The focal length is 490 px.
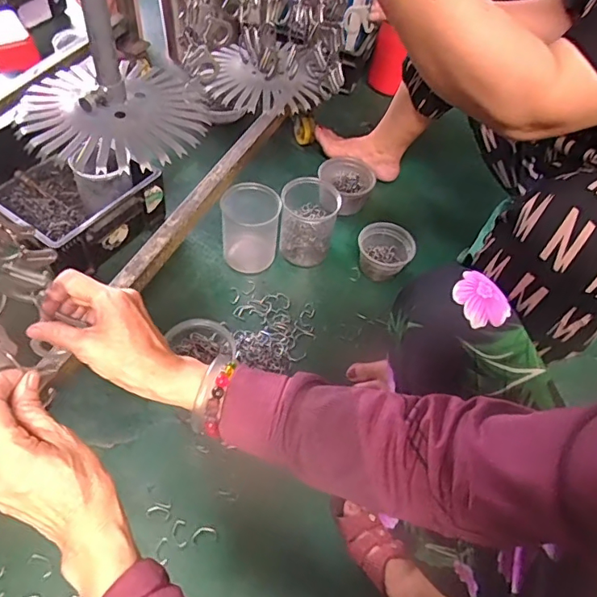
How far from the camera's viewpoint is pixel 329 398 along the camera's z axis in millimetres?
376

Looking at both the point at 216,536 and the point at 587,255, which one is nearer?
the point at 587,255

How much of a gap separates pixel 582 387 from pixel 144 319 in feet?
2.57

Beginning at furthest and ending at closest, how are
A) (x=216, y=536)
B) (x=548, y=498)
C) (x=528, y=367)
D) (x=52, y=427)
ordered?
(x=216, y=536) > (x=528, y=367) > (x=52, y=427) > (x=548, y=498)

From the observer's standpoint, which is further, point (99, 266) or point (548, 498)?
point (99, 266)

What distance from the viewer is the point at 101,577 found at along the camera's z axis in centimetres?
30.4

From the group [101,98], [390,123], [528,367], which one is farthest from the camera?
[390,123]

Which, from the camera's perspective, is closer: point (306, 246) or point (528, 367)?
point (528, 367)

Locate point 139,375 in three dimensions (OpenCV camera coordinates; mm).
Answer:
(-121, 59, 375)

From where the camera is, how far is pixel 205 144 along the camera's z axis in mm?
1061

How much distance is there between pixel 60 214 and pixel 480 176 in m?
0.80

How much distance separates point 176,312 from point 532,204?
2.017 ft

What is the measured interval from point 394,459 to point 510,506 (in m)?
0.08

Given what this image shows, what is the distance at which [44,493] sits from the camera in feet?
1.00

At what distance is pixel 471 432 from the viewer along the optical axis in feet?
1.07

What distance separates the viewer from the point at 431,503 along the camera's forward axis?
34.9 centimetres

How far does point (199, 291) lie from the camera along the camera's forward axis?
0.90 meters

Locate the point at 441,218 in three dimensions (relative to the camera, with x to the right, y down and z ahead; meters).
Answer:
(0.299, -0.169, 1.044)

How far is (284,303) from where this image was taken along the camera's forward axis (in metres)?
0.89

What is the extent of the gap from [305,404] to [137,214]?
2.133 feet

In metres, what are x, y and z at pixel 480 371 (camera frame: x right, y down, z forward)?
(0.162, 0.065, 0.453)

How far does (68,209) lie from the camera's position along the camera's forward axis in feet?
3.05

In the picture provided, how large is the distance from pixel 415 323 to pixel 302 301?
43.4 cm
